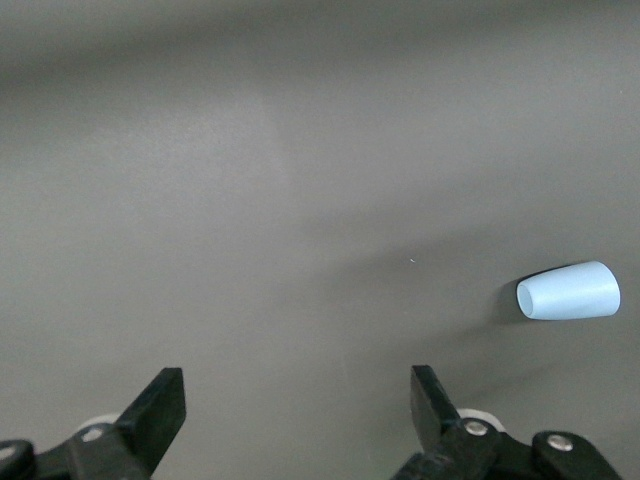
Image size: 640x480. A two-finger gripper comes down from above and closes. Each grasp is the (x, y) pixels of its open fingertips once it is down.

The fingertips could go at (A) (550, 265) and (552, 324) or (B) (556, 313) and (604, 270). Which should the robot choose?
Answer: A

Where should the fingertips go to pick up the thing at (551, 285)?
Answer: [[563, 265], [573, 322]]

